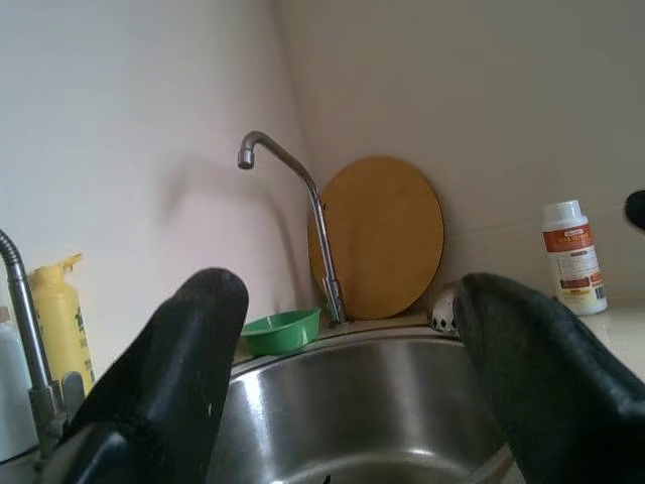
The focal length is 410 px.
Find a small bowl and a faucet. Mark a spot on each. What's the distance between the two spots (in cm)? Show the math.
Small bowl: at (280, 333), depth ≈ 58.7 cm
Faucet: at (254, 138), depth ≈ 55.4 cm
Gap in the image plane ≈ 27.3 cm
Depth gap = 58.7 - 55.4 = 3.3 cm
Distance = √(gap in the image plane² + depth gap²) = √(27.3² + 3.3²) = 27.5 cm
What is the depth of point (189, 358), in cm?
6.6
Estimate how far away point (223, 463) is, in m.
0.474
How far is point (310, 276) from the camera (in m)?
0.795
